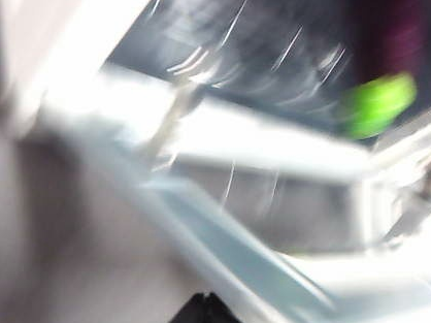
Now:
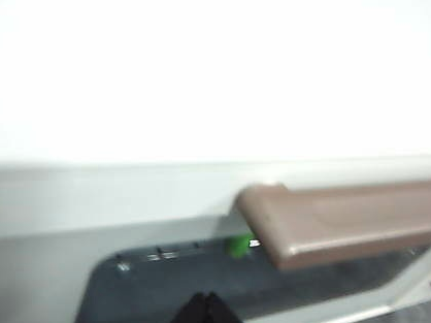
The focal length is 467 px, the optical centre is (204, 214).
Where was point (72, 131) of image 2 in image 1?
out of view
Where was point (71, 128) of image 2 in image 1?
out of view
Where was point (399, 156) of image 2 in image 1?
out of view
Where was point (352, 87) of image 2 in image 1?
out of view
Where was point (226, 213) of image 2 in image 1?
out of view
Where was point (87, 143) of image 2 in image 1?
out of view
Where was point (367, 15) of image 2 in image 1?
out of view
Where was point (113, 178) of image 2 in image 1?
out of view
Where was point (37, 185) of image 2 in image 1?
out of view
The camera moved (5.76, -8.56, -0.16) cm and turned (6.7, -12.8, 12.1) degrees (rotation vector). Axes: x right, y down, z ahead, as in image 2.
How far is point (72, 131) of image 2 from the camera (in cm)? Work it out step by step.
Match in image 1: out of view, so can't triangulate
Depth ≈ 12.5 cm
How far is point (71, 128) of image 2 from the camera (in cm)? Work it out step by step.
Match in image 1: out of view, so can't triangulate
Depth ≈ 12.5 cm
